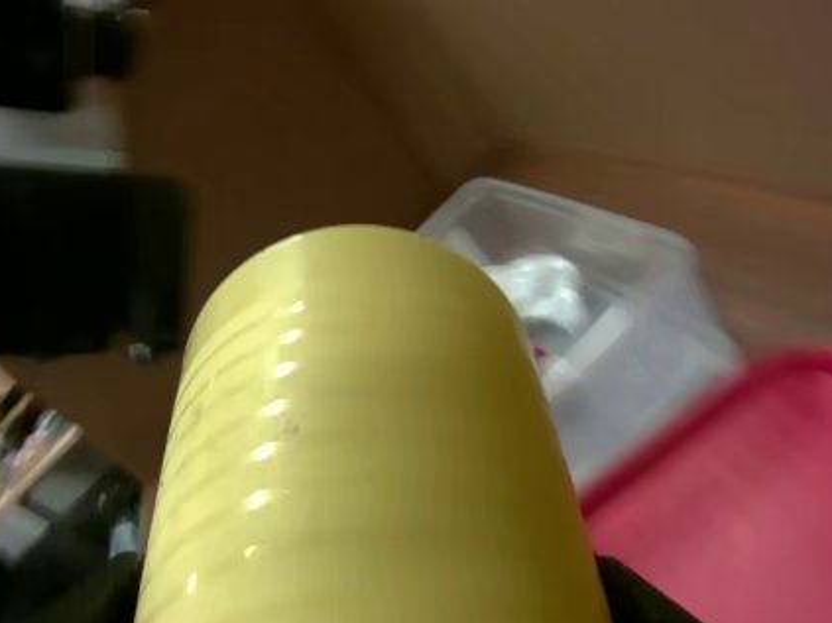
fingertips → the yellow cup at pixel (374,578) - 1.2 in.
